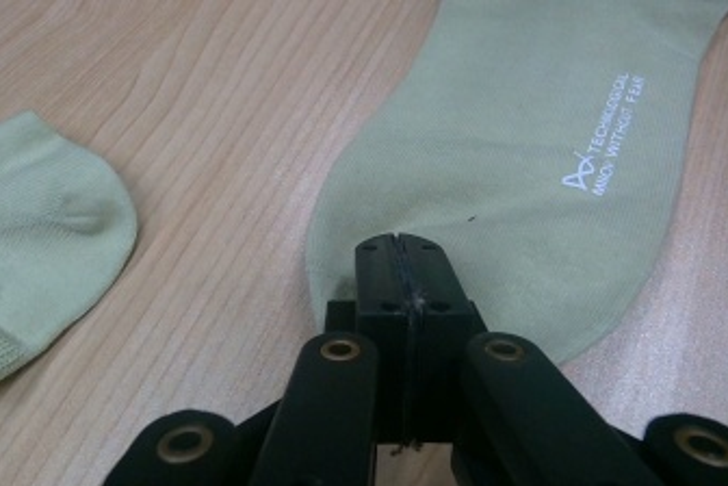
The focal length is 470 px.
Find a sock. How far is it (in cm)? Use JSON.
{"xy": [512, 161], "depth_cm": 10.8}
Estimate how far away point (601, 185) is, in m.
0.117
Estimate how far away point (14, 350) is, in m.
0.118
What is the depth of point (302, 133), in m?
0.142
